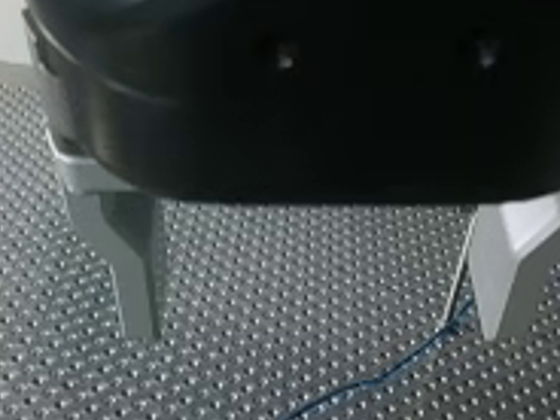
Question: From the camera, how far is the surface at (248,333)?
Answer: 0.684 meters

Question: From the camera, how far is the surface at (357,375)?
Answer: 0.658 meters

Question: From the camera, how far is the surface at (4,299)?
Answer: 0.679 meters

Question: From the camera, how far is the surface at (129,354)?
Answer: 0.644 meters

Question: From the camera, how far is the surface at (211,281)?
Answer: 0.736 meters

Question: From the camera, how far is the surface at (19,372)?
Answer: 0.612 meters

